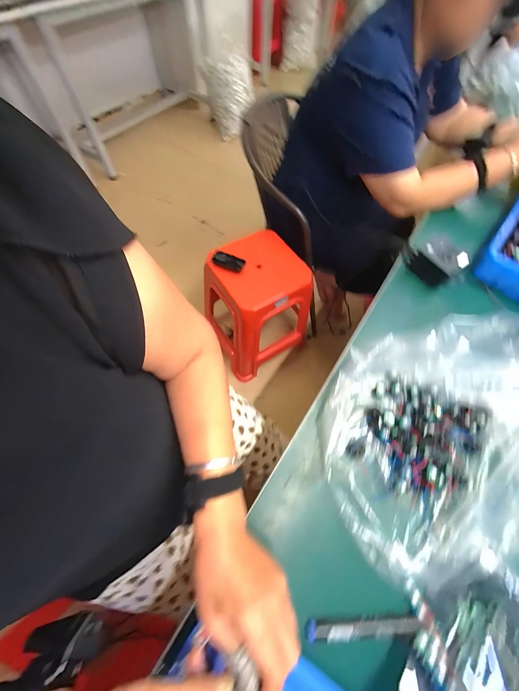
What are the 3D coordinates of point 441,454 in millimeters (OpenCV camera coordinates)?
(254, 152, 358)

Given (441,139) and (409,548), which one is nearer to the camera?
(409,548)

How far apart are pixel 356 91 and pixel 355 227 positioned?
14.60 inches

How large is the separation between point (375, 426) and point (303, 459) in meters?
0.120

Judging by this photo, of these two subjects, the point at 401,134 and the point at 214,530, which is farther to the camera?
the point at 401,134

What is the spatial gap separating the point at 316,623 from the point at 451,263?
612 mm

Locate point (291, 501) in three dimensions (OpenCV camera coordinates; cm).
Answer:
(4.4, 21.5, 35.2)

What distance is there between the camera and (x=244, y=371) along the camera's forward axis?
3.856 ft

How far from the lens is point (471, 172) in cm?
58.2

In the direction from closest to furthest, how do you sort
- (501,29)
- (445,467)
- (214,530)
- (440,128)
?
(214,530)
(445,467)
(440,128)
(501,29)

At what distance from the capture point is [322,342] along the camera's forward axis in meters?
1.310

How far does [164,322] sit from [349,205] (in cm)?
89.4

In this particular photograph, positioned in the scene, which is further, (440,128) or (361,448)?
(440,128)

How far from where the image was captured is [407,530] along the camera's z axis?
326 mm

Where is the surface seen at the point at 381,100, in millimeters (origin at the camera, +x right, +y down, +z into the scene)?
(277, -554, 579)

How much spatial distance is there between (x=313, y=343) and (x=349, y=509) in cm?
102.7

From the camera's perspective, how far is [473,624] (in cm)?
29.5

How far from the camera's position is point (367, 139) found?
2.215ft

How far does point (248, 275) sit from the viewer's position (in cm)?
88.5

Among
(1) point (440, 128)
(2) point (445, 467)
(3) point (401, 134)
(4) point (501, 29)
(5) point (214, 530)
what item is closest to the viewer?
(5) point (214, 530)

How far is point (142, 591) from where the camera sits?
42.4 cm

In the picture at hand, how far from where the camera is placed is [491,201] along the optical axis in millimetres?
679

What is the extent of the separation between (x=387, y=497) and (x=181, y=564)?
0.380m
